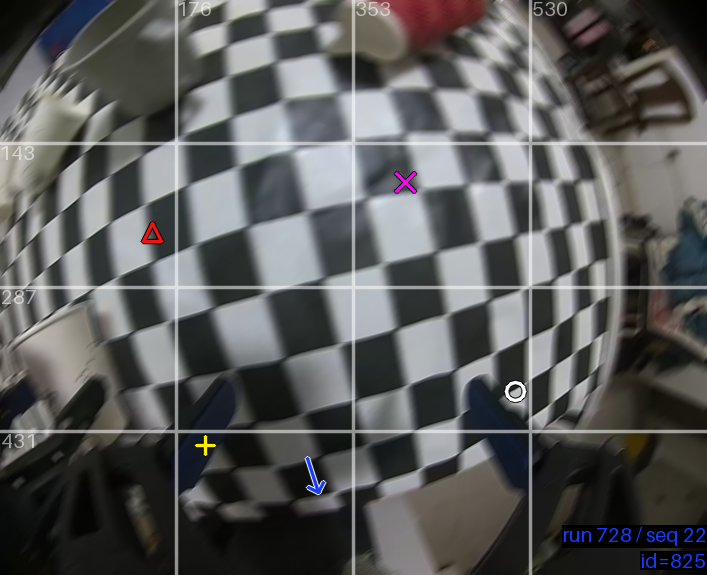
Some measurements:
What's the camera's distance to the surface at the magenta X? 13.2 centimetres
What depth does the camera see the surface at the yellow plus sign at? 7.5 centimetres
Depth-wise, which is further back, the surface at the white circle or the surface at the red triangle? the surface at the white circle
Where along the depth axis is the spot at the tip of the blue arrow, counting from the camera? 14.9 centimetres
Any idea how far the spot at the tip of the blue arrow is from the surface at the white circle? 15.2 centimetres
